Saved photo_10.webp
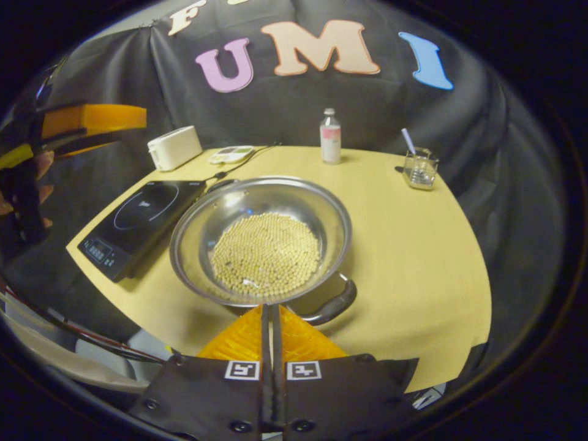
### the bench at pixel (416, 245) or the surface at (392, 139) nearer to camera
The bench at pixel (416, 245)

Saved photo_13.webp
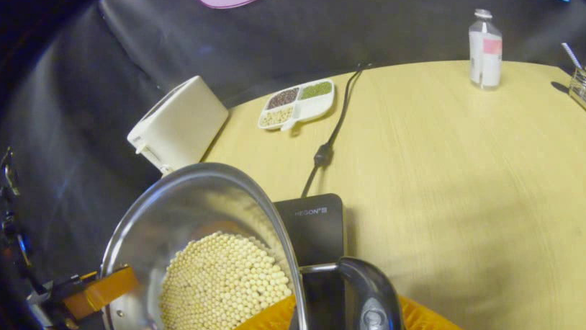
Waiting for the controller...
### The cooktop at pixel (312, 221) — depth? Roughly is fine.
Roughly 19 cm

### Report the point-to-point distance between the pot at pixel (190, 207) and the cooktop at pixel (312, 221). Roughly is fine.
Roughly 13 cm

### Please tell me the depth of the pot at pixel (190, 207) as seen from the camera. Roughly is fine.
Roughly 22 cm

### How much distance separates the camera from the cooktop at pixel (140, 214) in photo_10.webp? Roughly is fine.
Roughly 35 cm

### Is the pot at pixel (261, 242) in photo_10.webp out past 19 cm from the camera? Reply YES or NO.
YES

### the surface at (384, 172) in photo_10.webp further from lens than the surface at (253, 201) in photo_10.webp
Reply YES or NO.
YES

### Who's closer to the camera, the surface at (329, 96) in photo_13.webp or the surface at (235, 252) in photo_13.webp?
The surface at (235, 252) in photo_13.webp

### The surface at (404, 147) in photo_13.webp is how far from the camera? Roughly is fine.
Roughly 28 cm

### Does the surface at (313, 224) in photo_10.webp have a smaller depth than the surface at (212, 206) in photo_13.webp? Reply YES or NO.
NO

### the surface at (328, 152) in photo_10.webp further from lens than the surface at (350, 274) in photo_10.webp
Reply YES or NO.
YES

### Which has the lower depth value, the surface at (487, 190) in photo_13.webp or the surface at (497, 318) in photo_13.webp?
The surface at (497, 318) in photo_13.webp

